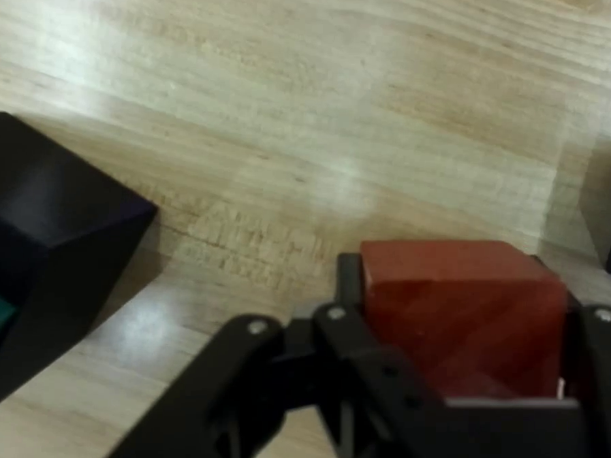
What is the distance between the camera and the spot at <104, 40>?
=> 7.4 inches
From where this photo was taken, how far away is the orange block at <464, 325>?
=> 5.1 inches
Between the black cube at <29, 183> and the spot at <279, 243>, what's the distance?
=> 3.3 inches
